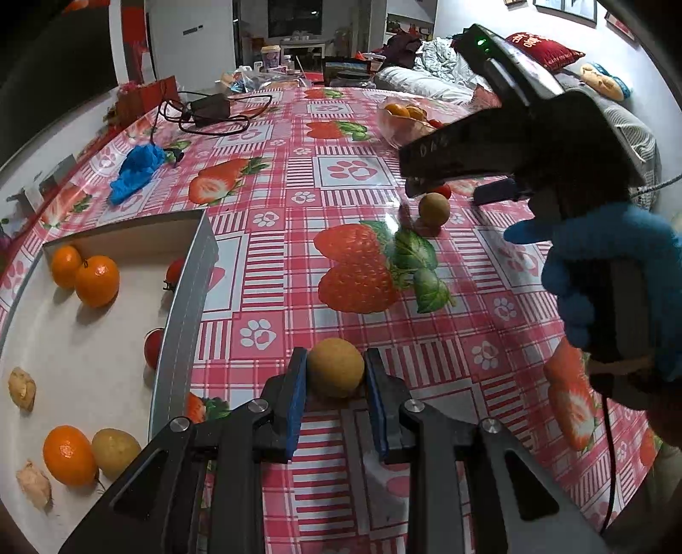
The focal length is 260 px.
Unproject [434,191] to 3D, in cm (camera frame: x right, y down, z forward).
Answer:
(8.4, -8.4, 19.8)

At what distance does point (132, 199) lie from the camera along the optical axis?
0.211 metres

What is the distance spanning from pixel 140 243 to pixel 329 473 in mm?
186

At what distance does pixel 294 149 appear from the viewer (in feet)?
0.846

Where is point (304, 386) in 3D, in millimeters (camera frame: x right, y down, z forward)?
(-12, 39, 101)

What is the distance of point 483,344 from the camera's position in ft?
0.436

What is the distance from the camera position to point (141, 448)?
0.284ft

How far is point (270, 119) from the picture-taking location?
33.1cm

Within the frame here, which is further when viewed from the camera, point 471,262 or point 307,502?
point 471,262

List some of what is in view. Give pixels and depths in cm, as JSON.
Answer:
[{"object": "round tan fruit", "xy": [336, 372], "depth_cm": 9.9}, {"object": "white tray", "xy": [183, 298], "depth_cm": 11.3}, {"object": "counter", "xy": [299, 179], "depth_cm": 22.1}]

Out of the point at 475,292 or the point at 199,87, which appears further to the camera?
the point at 199,87

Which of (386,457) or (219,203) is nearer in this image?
(386,457)

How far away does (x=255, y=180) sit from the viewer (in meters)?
0.218

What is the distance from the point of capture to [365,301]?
148 mm

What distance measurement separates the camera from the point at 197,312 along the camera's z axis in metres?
0.131

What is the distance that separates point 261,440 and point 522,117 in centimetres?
14.9

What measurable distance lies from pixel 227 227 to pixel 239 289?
63mm

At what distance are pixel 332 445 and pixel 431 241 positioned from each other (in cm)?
14.8
